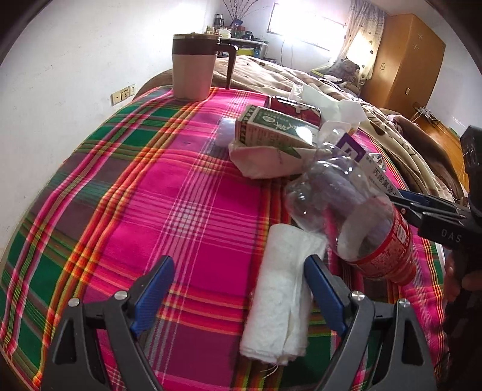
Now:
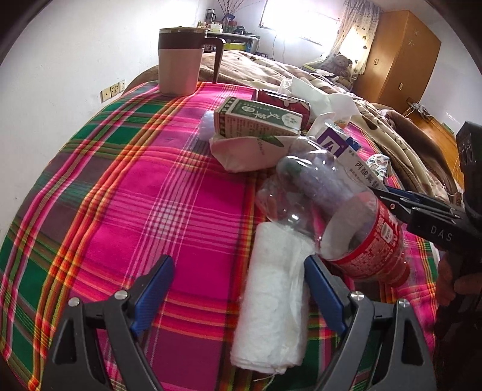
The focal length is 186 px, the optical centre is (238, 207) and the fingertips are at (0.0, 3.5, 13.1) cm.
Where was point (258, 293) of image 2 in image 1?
[264, 287]
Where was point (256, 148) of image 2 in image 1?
[275, 157]
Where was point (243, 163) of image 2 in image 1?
[261, 170]
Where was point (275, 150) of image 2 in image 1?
[293, 161]
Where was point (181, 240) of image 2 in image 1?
[200, 238]
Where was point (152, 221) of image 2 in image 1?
[171, 220]
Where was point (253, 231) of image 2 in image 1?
[268, 232]
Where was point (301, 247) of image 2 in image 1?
[308, 247]
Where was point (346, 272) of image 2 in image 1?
[363, 271]
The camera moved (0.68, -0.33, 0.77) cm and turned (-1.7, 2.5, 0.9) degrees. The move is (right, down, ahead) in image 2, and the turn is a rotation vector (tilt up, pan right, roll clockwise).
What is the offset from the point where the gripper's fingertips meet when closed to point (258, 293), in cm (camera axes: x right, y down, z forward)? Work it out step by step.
Same point in image 1: (264, 287)
Lens distortion: small
Without the rotation = (264, 287) rotated by (1.7, -2.5, -0.9) degrees = (257, 280)
Parallax in y = 280 - 293 = -13 px
Pixels from centre = 280 - 207 = 73 px
Depth = (focal length · move down - pixels from centre · move ahead) / parallax = (186 · (-0.33) - 73 · 0.77) / (-13) = (-61.38 - 56.21) / (-13) = -117.59 / (-13) = 9.0 cm
Right of the camera ≈ 1.1 cm
Down from the camera ≈ 4.6 cm
Offset = (right, down, depth) - fingertips = (1.1, 4.6, 9.0) - (0.0, 3.5, 13.1) = (1.1, 1.1, -4.1) cm
Between the fingers? maybe
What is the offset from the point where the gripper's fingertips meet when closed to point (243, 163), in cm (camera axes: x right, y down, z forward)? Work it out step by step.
Same point in image 1: (261, 170)
Lens distortion: small
Without the rotation = (261, 170) rotated by (1.7, -2.5, -0.9) degrees = (252, 164)
Parallax in x = 252 - 243 = 9 px, too small to triangulate
Estimated depth ≈ 15.3 cm
Right of the camera = (x - centre x) · depth / focal length = (243 - 238) · 15.3 / 186 = 0.4 cm
Down from the camera = (y - centre y) · depth / focal length = (163 - 207) · 15.3 / 186 = -3.6 cm
Offset = (right, down, depth) - fingertips = (0.4, -3.6, 15.3) - (0.0, 3.5, 13.1) = (0.4, -7.1, 2.2) cm
Between the fingers? no
